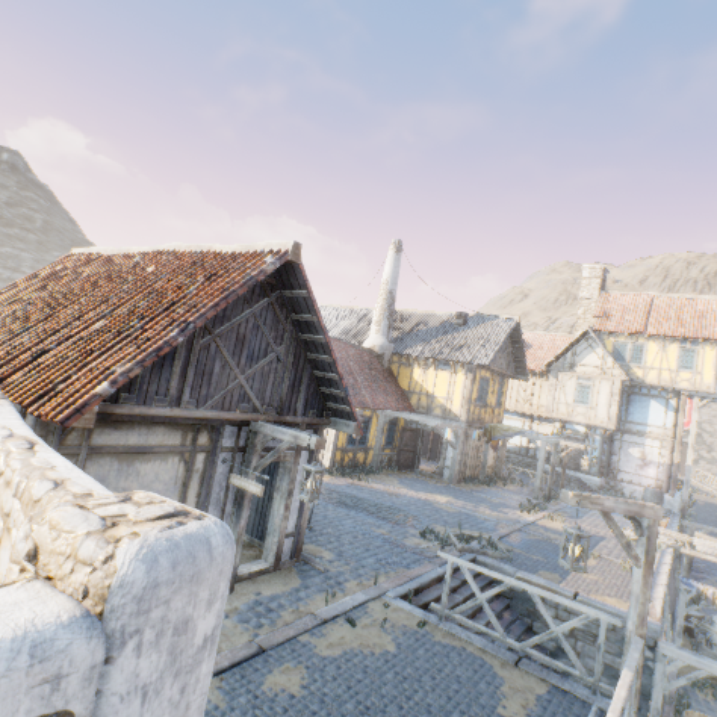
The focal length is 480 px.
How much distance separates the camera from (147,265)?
9276mm

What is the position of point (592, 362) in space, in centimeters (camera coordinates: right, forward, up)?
(1464, 3141, -15)

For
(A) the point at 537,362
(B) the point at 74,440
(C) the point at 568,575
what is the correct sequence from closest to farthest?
(B) the point at 74,440 → (C) the point at 568,575 → (A) the point at 537,362

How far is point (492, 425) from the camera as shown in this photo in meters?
26.1

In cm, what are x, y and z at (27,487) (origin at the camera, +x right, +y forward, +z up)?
(-221, 317, -86)

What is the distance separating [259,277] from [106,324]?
2.45m

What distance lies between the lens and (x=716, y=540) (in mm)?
23108

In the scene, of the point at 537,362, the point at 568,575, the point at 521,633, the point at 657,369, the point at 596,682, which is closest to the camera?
the point at 596,682

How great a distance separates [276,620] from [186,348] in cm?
460

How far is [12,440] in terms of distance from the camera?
165 inches

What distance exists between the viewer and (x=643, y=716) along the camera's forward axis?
11179mm

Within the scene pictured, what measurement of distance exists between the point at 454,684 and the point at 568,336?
31742mm

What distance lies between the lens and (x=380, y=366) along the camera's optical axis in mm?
25931

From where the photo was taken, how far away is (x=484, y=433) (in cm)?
2637

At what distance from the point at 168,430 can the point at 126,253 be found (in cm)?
526

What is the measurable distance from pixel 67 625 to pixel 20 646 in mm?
147

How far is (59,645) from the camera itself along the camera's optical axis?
5.25ft

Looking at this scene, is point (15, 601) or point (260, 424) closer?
point (15, 601)

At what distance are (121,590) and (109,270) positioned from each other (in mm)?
9525

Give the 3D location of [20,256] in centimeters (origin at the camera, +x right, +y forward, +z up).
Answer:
(-5536, 7545, 1673)

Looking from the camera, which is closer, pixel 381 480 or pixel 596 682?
pixel 596 682

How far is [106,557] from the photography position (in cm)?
178

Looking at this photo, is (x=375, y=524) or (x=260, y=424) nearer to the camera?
(x=260, y=424)
